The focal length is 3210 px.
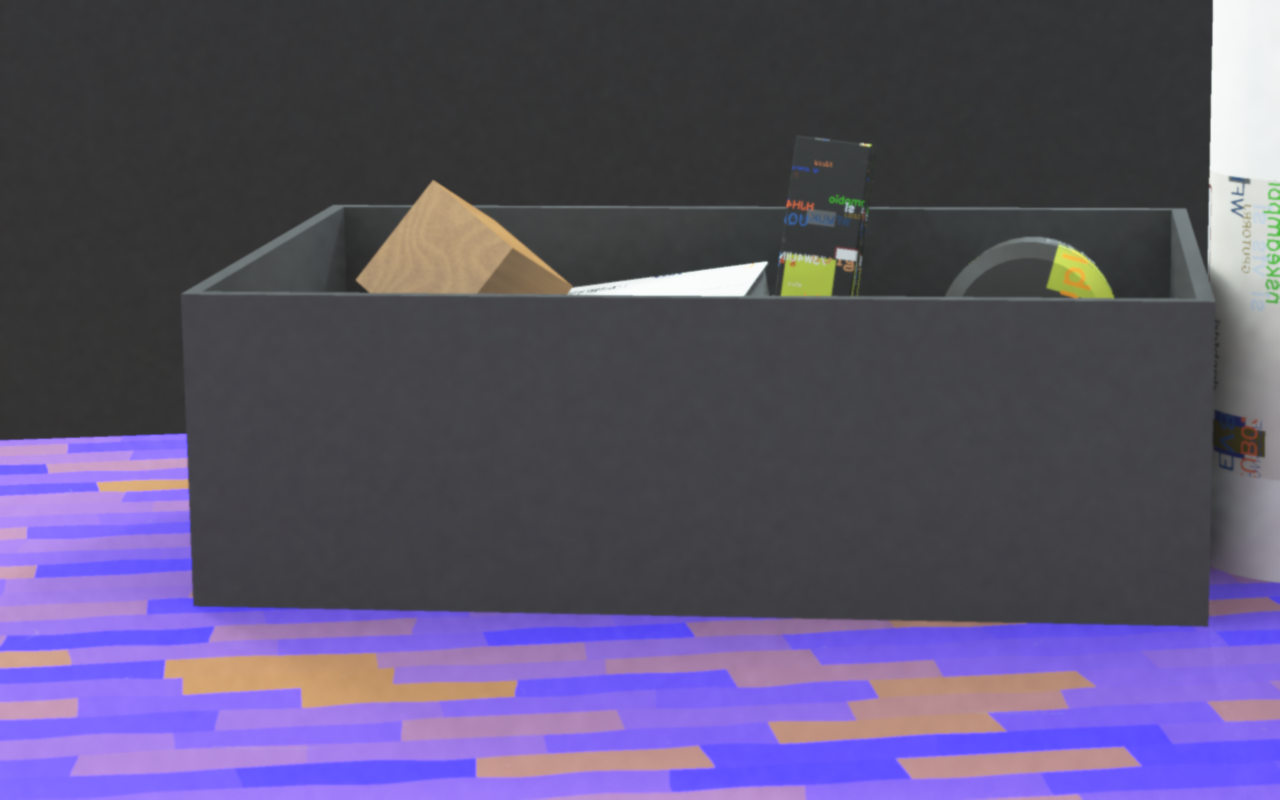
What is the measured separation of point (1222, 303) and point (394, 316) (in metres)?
0.319

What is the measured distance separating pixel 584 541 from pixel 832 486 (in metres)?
0.095

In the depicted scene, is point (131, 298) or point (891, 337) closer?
point (891, 337)

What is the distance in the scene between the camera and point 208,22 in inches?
72.96

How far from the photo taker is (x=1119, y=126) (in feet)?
6.332

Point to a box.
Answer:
(825, 218)

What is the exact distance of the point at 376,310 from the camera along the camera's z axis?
1190 millimetres

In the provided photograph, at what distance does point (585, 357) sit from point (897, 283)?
274mm

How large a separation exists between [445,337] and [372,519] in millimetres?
75

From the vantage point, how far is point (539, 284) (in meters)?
1.246

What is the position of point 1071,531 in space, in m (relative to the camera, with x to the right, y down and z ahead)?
(0.157, 0.048, 1.172)

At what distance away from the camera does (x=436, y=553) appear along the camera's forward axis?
3.951 feet

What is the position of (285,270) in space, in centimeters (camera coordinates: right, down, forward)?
(-14.7, -5.4, 133.5)

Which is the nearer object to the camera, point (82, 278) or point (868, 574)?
point (868, 574)

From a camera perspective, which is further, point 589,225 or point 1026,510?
point 589,225

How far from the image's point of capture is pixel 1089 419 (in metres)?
1.164

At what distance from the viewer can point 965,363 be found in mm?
1166

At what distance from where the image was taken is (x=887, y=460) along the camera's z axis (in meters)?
1.176
